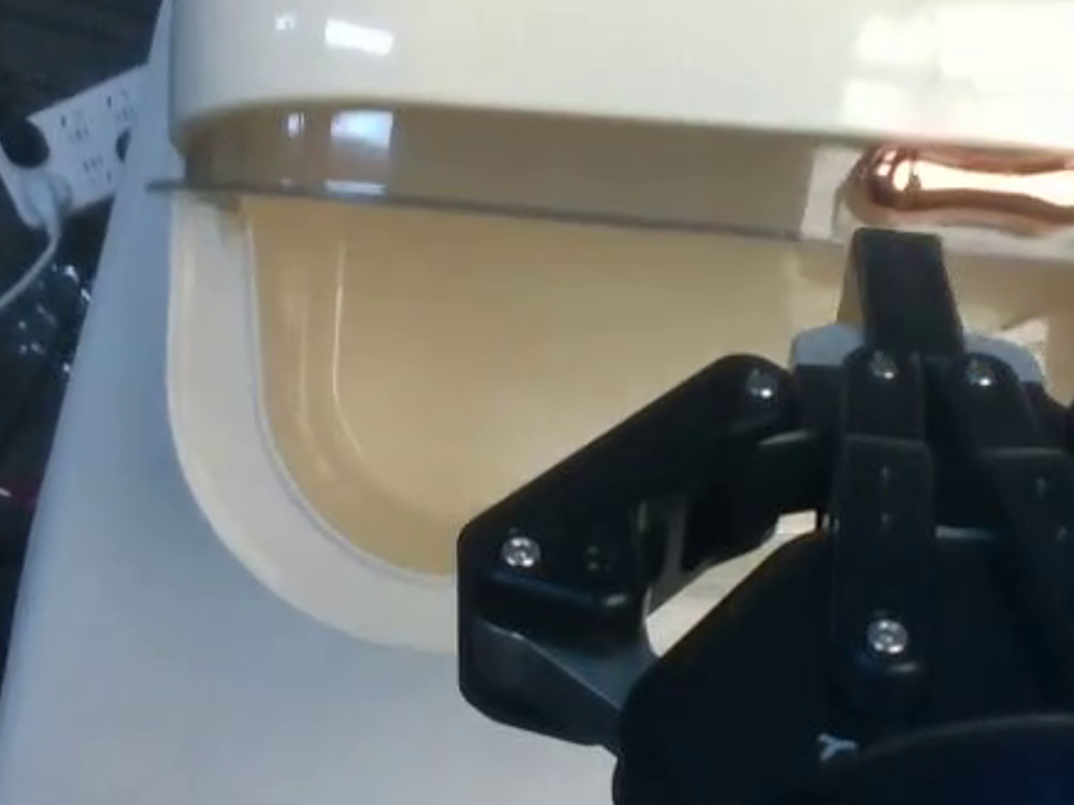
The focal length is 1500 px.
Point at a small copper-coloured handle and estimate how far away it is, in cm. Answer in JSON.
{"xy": [899, 183], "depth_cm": 27.5}
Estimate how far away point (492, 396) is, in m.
0.55
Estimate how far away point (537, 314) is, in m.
0.54
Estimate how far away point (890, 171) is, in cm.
27.4
